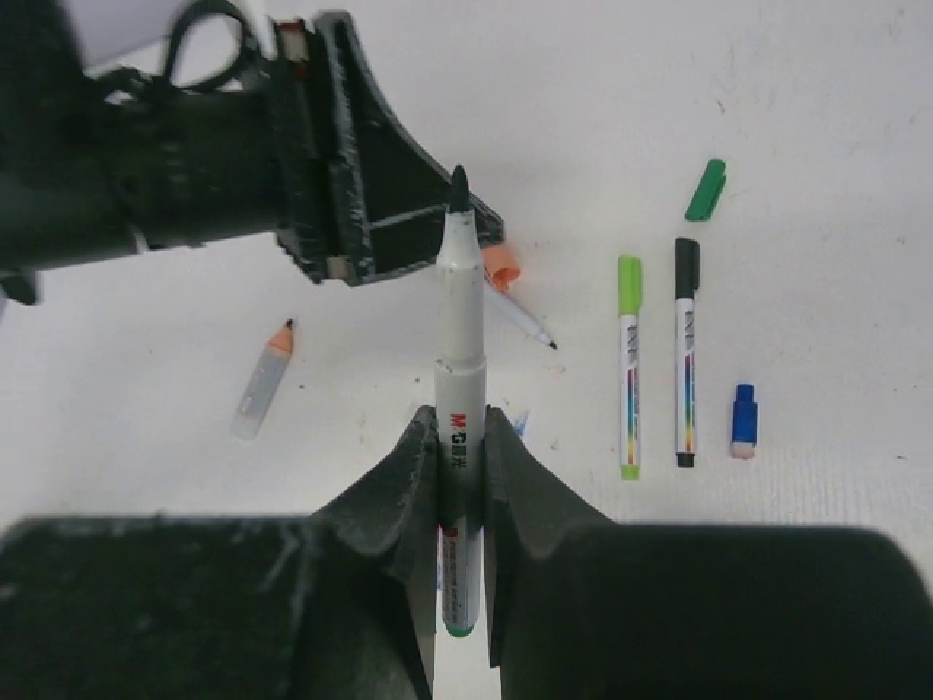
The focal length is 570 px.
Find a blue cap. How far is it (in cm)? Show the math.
Position in the image: (744, 409)
Edges: (744, 384), (744, 442)
Span in the image = 442 − 384 = 58 px
Actual span ≈ 3.3 cm
Depth = focal length × actual span / span in the image = 570 × 3.3 / 58 = 32.4 cm
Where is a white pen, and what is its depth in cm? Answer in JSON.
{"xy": [458, 371], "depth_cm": 10.5}
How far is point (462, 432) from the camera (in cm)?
11.2
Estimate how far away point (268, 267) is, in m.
0.510
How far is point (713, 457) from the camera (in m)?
0.314
